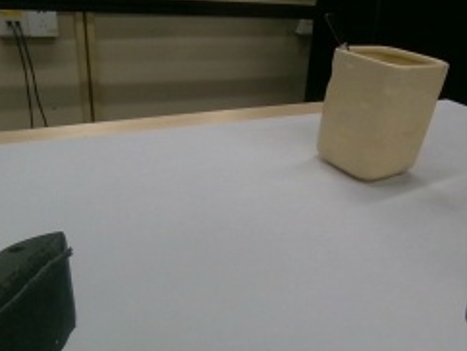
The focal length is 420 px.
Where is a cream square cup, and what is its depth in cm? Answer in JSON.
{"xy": [384, 85], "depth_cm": 34.6}
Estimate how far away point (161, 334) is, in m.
0.22
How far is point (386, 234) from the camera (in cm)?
32.4
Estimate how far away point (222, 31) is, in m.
1.61
